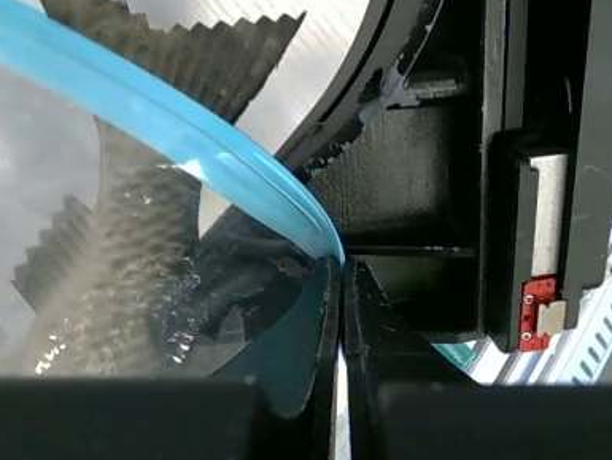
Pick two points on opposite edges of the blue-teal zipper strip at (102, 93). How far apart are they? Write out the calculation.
Physical span ≈ 1.1 cm
Edge pixels: (92, 112), (122, 60)
Span in pixels = √((122 - 92)² + (112 - 60)²) = 60 px
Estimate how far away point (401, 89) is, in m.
0.131
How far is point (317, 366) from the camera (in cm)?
8.3
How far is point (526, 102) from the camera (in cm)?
13.5
